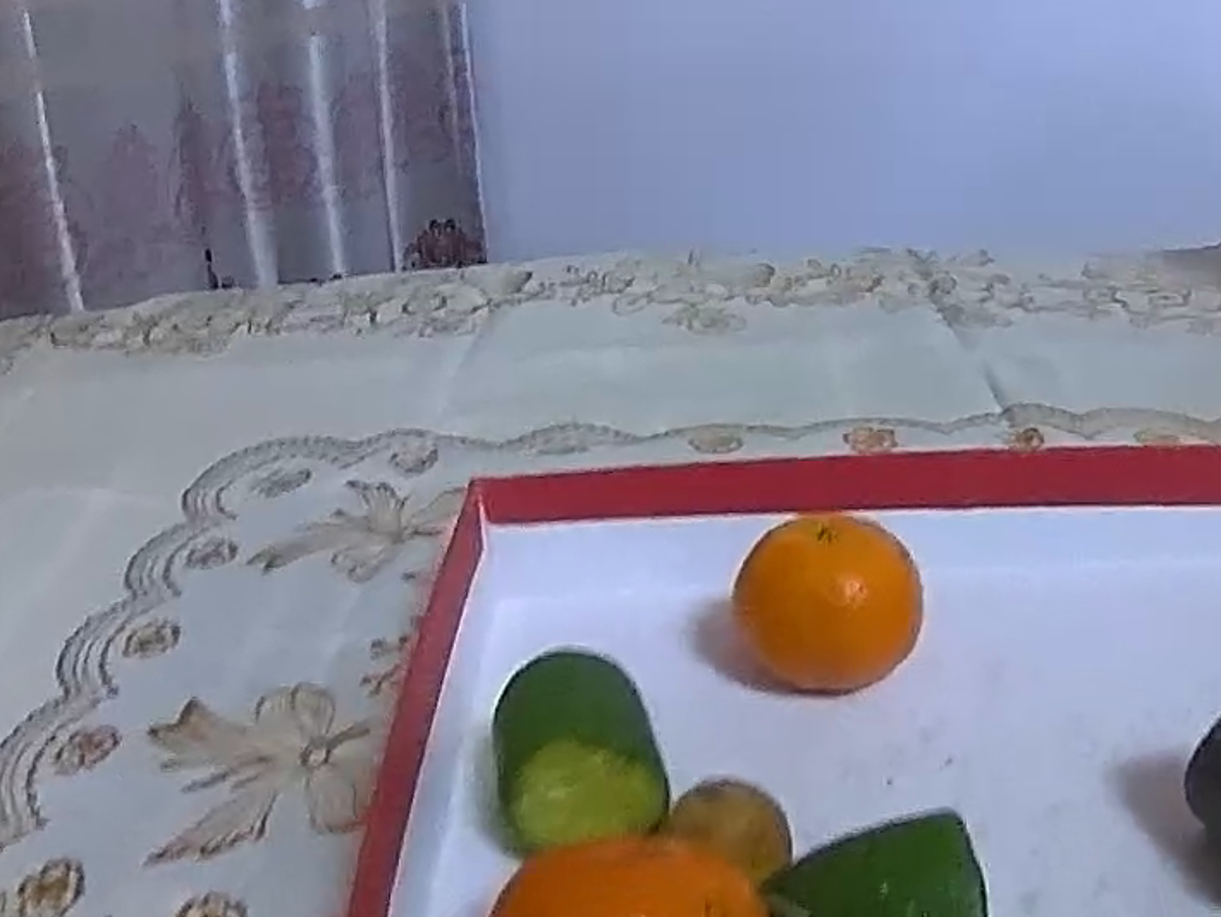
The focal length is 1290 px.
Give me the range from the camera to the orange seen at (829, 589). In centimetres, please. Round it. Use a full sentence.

The orange seen at (829, 589) lies at roughly 28 cm from the camera.

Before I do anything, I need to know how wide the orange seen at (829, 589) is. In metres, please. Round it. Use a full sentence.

A grasp on the orange seen at (829, 589) requires a jaw opening of about 0.04 m.

